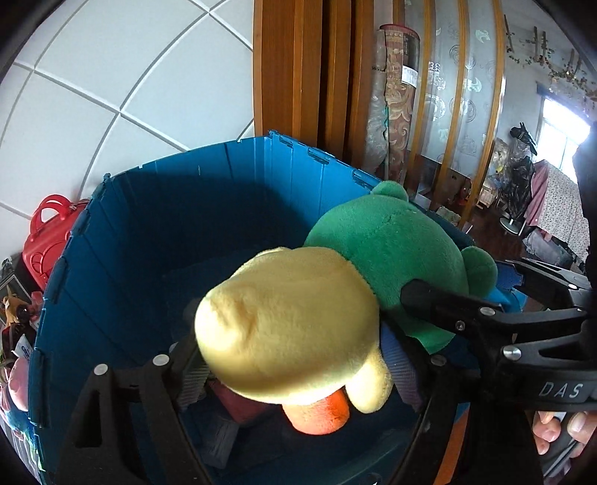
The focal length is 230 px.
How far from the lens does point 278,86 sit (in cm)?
57.3

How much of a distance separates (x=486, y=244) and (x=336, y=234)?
104.06 inches

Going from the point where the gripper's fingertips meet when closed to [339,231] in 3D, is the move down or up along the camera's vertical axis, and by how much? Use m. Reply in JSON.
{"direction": "up", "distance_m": 0.046}

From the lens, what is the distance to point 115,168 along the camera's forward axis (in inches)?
19.52

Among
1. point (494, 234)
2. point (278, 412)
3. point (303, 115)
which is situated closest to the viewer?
point (278, 412)

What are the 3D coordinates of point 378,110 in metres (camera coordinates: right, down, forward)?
(0.356, -0.619, 0.822)

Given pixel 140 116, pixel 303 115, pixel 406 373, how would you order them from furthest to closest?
pixel 303 115 > pixel 140 116 > pixel 406 373

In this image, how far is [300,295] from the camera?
0.084m

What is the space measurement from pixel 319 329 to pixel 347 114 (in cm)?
92.6

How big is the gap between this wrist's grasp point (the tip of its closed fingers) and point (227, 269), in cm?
45.1

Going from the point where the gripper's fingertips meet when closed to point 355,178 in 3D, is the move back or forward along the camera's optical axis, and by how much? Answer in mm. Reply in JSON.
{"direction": "forward", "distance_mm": 152}

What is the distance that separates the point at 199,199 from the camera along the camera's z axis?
48.0 cm

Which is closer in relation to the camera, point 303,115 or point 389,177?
point 303,115

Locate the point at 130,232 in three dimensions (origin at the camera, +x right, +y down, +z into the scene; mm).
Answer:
(-342, -41, 379)

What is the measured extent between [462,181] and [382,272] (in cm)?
306.4

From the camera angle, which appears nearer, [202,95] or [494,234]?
[202,95]

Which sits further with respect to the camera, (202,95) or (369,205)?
(202,95)

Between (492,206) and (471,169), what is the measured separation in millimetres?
2374

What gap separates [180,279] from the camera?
515mm

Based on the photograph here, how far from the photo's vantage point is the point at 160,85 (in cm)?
44.4

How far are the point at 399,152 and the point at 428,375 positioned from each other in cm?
114.6

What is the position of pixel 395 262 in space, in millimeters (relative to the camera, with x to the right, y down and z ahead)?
(48, 5, 105)

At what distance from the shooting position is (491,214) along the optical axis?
7.588 feet

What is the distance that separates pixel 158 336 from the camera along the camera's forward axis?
335mm

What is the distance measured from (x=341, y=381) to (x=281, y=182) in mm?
434

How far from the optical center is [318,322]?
0.260 ft

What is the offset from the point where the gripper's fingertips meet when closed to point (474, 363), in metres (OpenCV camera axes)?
(0.166, 0.070, 0.016)
